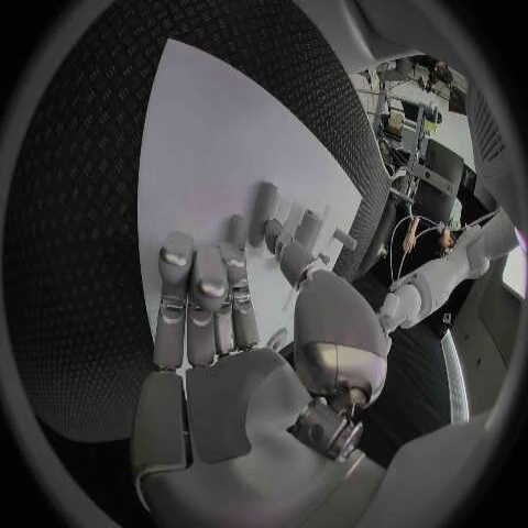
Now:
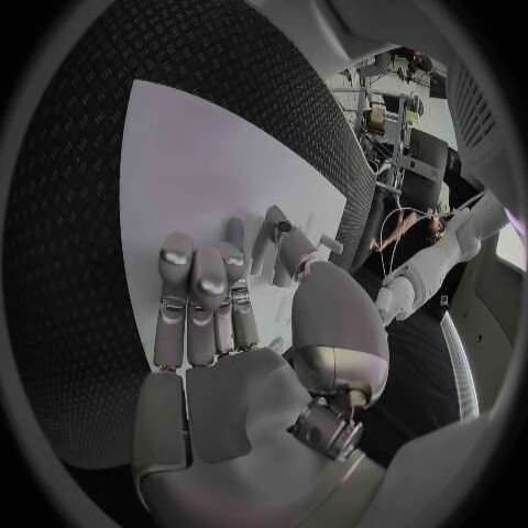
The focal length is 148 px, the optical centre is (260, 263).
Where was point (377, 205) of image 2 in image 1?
[389, 211]
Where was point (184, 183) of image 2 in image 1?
[207, 149]
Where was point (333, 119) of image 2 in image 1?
[355, 113]
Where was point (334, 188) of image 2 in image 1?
[352, 183]
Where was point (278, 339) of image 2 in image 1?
[282, 330]
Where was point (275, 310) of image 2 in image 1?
[284, 299]
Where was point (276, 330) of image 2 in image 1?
[282, 320]
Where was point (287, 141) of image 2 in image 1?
[311, 126]
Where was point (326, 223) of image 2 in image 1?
[341, 217]
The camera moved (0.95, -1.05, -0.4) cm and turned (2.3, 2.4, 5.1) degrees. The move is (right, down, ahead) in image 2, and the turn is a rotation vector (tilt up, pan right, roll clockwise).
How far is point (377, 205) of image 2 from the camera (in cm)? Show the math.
Match in image 1: (389, 211)
Lens distortion: too large to triangulate
Depth by eye ~ 104.8 cm
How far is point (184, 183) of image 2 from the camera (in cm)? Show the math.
Match in image 1: (207, 149)
Lens distortion: too large to triangulate
Depth by eye ~ 9.6 cm
